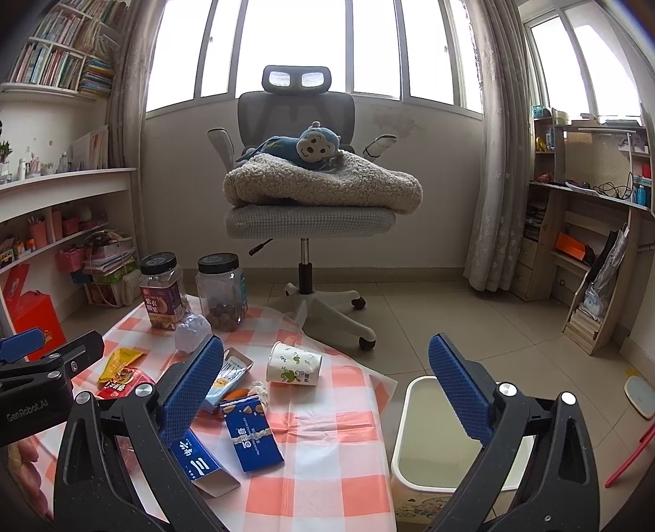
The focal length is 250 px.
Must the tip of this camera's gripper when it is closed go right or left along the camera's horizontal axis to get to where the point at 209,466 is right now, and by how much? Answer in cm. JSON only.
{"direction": "left", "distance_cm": 12.7}

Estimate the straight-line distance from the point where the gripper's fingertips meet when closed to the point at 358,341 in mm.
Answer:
822

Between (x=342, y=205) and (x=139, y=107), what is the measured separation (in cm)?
140.1

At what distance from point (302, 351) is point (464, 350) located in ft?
2.491

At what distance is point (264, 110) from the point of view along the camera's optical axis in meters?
0.929

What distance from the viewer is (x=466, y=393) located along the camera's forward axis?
7.4cm

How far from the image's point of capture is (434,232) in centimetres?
142.4

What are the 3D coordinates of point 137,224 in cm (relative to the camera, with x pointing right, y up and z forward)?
(-112.9, 25.3, 117.4)

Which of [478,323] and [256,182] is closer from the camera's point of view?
[256,182]

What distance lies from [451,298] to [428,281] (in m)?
0.244

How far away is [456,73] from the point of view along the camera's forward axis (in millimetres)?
1103

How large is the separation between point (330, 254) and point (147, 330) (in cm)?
107.4

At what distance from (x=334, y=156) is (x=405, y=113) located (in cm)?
86.4

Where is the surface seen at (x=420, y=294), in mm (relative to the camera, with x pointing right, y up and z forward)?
(513, -151, 1329)

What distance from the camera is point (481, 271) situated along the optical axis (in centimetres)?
123.3

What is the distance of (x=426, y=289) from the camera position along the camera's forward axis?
1.392 m

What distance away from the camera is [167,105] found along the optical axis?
106.3 centimetres

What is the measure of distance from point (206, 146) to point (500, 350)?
1761 millimetres

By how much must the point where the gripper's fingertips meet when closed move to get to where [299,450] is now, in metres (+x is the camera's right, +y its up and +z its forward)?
(-0.038, -0.207, 0.141)

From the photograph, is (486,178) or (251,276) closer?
(486,178)

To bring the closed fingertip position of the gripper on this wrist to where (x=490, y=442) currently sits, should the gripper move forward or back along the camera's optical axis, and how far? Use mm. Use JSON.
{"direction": "back", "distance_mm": 84}

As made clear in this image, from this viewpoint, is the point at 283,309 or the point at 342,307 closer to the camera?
the point at 283,309

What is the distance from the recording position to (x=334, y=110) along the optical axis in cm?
97.9

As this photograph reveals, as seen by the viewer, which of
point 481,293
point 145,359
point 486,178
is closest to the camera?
point 145,359

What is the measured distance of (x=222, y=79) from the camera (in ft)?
3.544

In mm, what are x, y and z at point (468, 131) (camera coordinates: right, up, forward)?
(876, 844, 1223)

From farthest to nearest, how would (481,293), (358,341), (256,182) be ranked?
(481,293)
(358,341)
(256,182)
